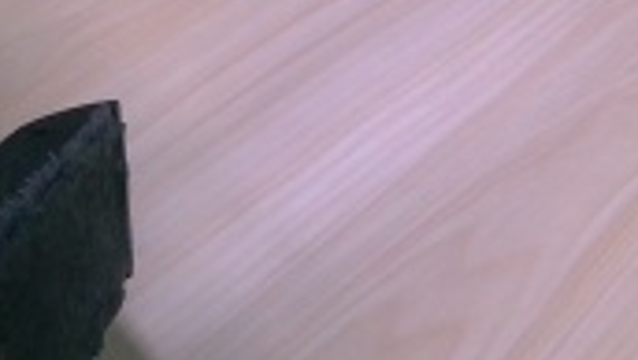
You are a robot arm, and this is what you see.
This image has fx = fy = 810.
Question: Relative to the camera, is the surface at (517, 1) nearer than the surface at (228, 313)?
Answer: No

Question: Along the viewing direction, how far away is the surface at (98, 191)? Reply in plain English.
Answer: In this image, the depth of the surface at (98, 191) is roughly 9.1 cm.

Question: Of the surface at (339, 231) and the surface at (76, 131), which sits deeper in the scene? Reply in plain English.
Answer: Between the surface at (339, 231) and the surface at (76, 131), the one lying at greater depth is the surface at (339, 231).

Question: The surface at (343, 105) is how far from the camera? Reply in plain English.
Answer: The distance from the camera to the surface at (343, 105) comes out to 31.5 cm.

